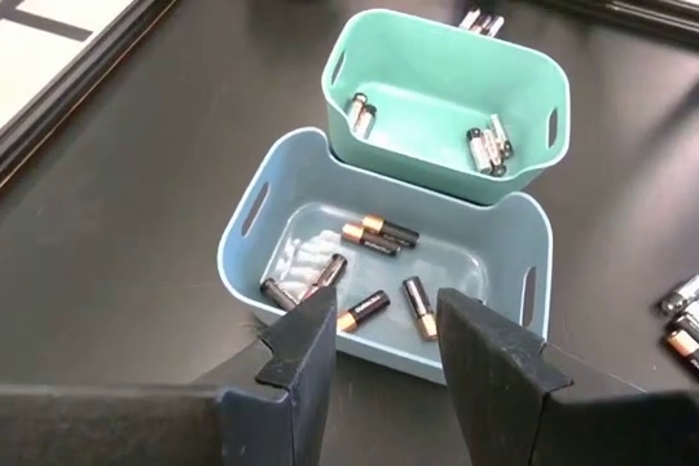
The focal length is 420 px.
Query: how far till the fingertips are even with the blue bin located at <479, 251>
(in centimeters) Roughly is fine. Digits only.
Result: 22
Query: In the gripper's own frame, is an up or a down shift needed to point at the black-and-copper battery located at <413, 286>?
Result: down
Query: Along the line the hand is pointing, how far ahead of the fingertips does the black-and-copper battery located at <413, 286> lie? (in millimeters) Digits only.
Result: 193
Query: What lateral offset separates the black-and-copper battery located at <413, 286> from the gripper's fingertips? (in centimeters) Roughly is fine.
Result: right 4
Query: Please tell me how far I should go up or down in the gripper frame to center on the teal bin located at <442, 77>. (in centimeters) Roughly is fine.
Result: up 6
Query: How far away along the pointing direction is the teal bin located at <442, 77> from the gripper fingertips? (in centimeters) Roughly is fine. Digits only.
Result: 36
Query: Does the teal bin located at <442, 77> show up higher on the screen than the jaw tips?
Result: yes
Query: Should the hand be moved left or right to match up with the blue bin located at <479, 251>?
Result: right
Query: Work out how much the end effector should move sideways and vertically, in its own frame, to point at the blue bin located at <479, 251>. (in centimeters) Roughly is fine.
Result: right 10 and down 7
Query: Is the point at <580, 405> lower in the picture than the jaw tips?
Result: yes
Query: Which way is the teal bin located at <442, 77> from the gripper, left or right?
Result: right
